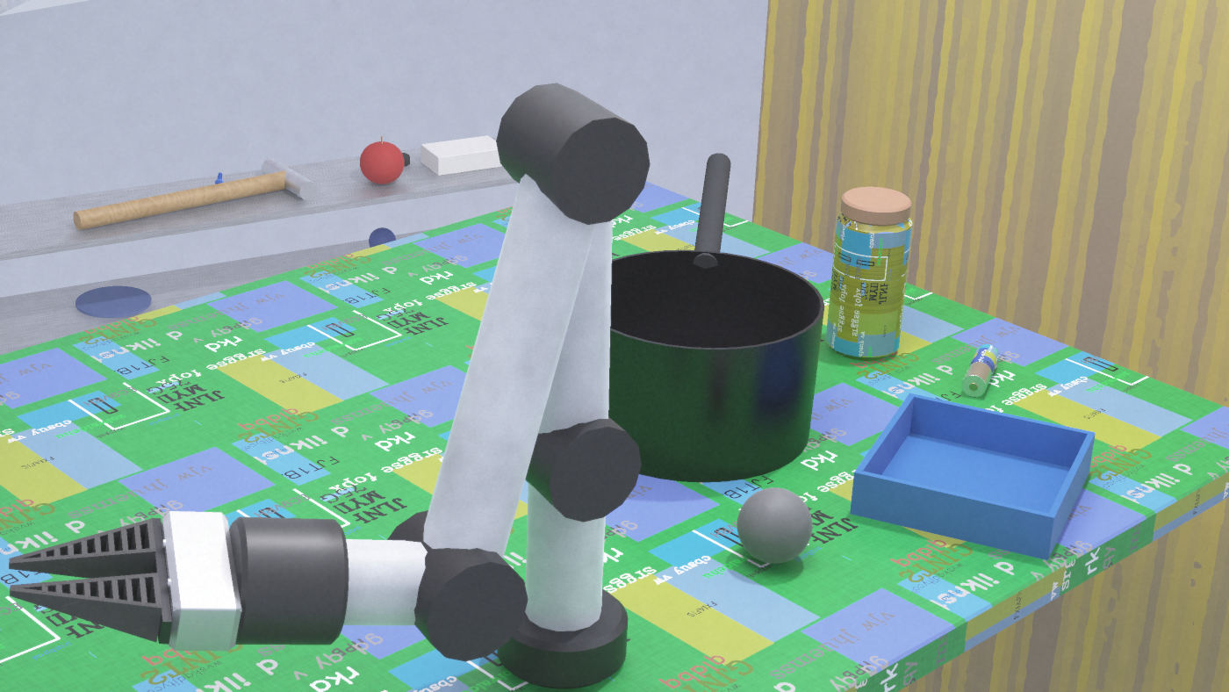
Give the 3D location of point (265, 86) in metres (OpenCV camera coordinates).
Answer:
(-0.923, -0.686, 5.430)

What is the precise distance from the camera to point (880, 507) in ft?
5.072

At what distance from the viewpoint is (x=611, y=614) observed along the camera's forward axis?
135.0 centimetres

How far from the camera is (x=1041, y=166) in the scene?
6.918 ft

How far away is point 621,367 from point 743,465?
124 mm

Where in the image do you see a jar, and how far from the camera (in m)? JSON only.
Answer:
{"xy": [869, 273], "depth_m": 1.772}

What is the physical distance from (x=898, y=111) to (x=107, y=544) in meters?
1.266

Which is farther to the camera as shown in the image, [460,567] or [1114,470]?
[1114,470]

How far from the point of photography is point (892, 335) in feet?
5.924

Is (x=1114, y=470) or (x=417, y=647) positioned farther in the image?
(x=1114, y=470)

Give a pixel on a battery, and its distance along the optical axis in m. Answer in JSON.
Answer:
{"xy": [980, 371], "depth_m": 1.754}

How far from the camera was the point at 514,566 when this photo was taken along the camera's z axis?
1468 millimetres

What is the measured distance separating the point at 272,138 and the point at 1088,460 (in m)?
3.700

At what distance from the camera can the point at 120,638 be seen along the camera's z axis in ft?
4.472

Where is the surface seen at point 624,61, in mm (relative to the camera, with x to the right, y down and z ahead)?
(28, -797, 5767)

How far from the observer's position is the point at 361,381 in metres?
1.733

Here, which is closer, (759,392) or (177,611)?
(177,611)

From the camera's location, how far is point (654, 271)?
172.3cm

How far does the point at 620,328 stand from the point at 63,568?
0.667 meters
